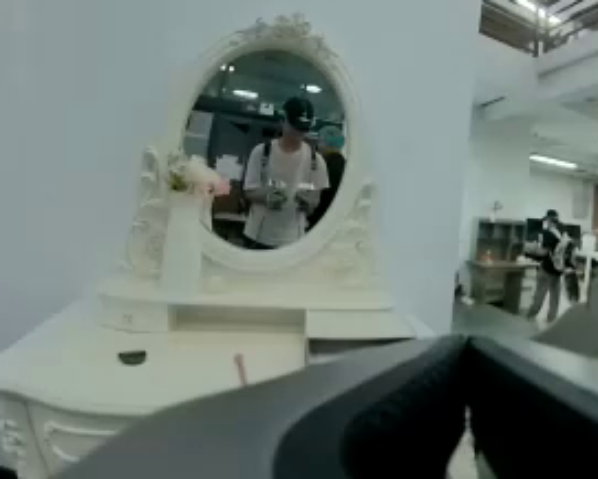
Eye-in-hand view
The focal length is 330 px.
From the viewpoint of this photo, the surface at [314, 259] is 99.4cm away.
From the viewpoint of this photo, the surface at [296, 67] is 95.1cm away.
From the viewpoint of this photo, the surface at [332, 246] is 99.2cm away.
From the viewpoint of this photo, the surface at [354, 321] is 82.8cm away.
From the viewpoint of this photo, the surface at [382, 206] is 102.2cm away.
